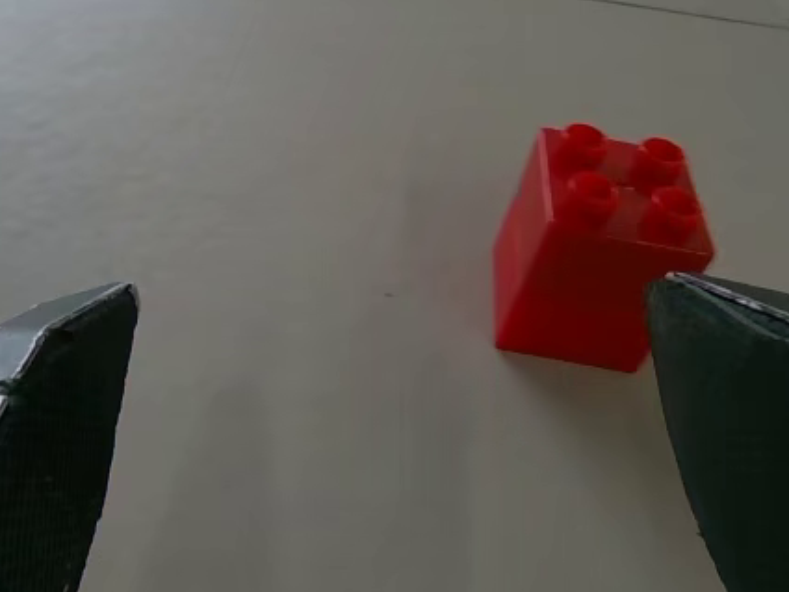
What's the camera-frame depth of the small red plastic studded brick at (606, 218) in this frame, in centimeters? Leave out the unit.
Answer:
13.4
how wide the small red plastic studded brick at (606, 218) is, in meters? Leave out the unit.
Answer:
0.042
